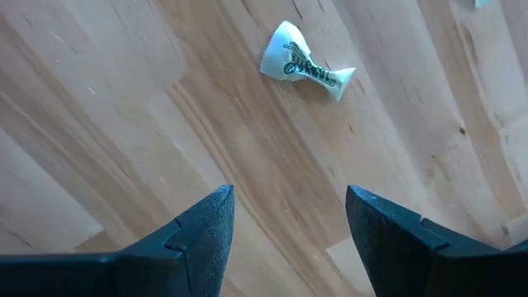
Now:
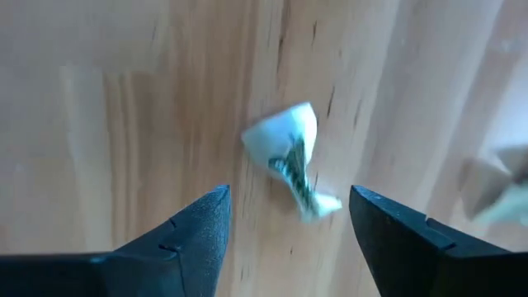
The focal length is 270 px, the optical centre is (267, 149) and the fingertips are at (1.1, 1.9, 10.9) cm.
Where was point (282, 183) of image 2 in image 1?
[303, 79]
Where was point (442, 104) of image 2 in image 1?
out of view
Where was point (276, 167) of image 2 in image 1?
[290, 70]
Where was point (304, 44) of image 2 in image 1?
out of view
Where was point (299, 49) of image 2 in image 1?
out of view
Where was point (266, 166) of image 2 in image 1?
[285, 75]
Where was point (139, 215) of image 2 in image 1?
[237, 166]
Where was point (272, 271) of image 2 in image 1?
[349, 154]
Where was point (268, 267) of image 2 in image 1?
[344, 153]
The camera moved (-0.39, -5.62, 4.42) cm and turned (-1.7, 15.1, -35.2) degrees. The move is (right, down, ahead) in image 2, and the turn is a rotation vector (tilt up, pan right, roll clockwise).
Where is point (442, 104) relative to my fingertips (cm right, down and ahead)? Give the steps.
Match in image 1: out of view, so can't triangulate
Estimated depth ~ 12.7 cm
Right of the camera = (x - centre x) * depth / focal length = (442 - 267) * 12.7 / 270 = 8.2 cm
Down from the camera = (y - centre y) * depth / focal length = (104 - 149) * 12.7 / 270 = -2.1 cm
From the fingertips = (right, down, depth) - fingertips = (8.2, -2.1, 12.7) - (1.1, 1.9, 10.9) = (7.1, -4.0, 1.8) cm
Between the fingers? no
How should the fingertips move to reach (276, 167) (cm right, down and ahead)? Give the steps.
Match in image 1: (290, 70)
Lens distortion: small
Without the rotation = (290, 70) rotated by (1.7, -15.1, 35.2) degrees = (267, 69)
Disparity in y = 69 - 167 = -98 px
Pixels from centre = 69 - 149 = -80 px
Depth = (focal length * move down - pixels from centre * move ahead) / disparity = (270 * (-5.62) - (-80) * 4.42) / (-98) = (-1517.4 - (-353.6)) / (-98) = -1163.8 / (-98) = 11.9 cm
Right of the camera = (x - centre x) * depth / focal length = (276 - 267) * 11.9 / 270 = 0.4 cm
Down from the camera = (y - centre y) * depth / focal length = (167 - 149) * 11.9 / 270 = 0.8 cm
From the fingertips = (right, down, depth) - fingertips = (0.4, 0.8, 11.9) - (1.1, 1.9, 10.9) = (-0.7, -1.1, 1.0) cm
Between the fingers? maybe
